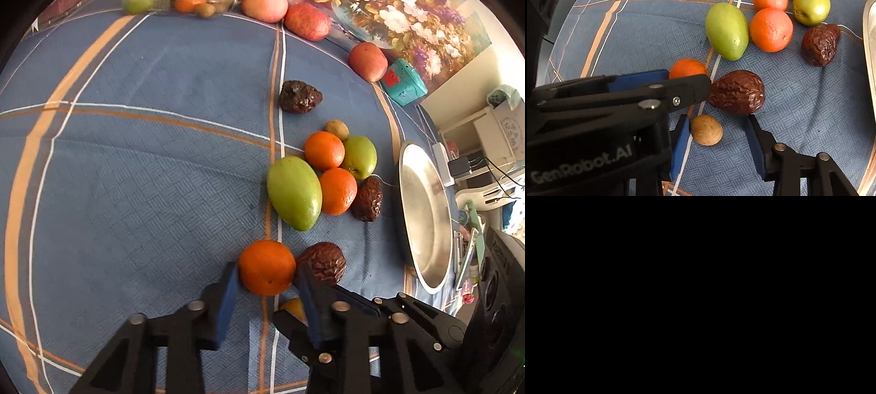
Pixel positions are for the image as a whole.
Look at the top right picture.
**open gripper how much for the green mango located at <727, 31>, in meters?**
0.036 m.

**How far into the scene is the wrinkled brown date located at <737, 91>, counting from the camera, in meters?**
0.109 m.

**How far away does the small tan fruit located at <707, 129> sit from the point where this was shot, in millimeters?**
113 mm.

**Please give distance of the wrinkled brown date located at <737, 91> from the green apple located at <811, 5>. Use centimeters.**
10.5 cm.

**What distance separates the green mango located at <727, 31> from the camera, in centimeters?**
11.8 cm.

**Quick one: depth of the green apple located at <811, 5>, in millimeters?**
108 mm.

